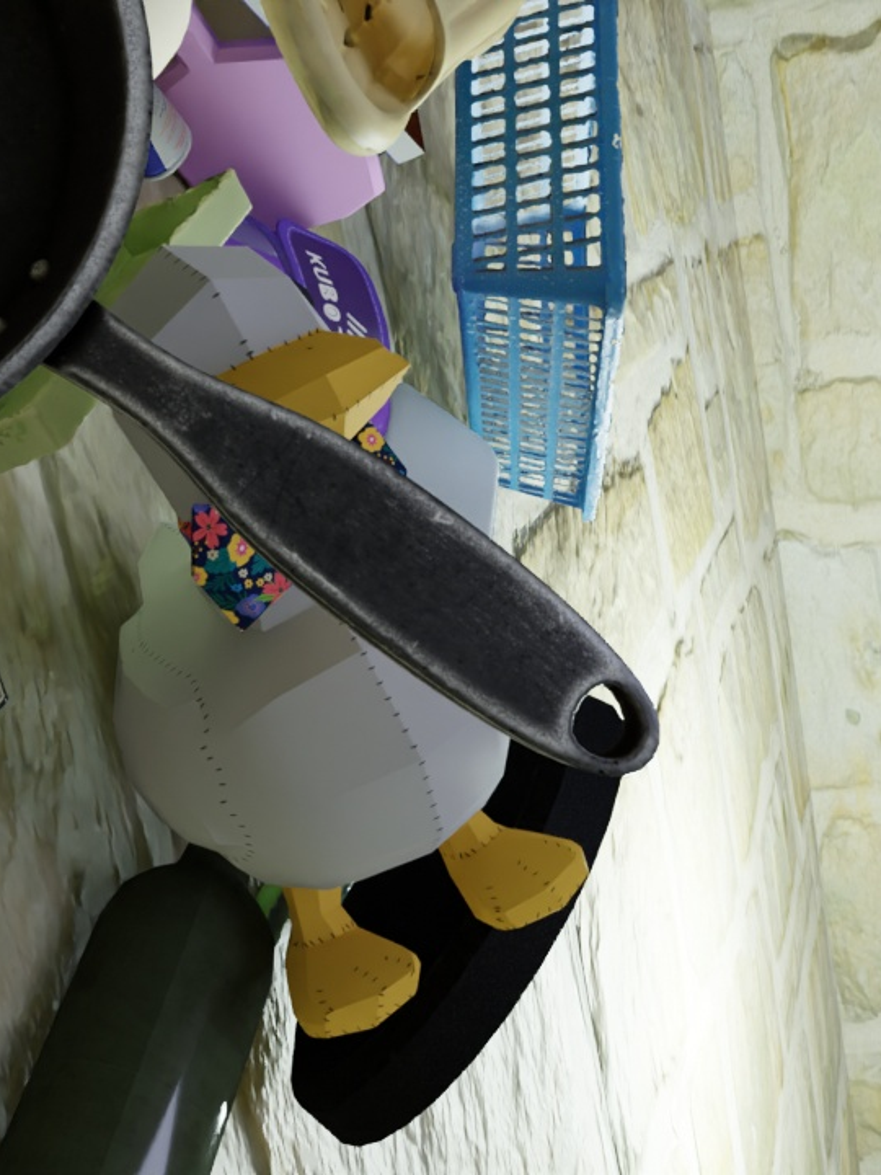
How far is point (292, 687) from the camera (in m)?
0.444
